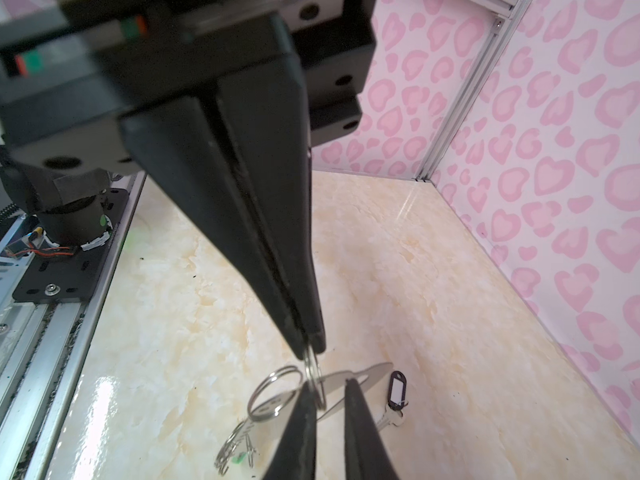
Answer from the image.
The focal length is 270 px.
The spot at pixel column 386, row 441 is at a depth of 31cm.
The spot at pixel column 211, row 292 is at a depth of 38cm.
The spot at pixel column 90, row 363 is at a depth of 30cm.
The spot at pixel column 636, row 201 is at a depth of 41cm.
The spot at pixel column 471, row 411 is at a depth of 35cm.
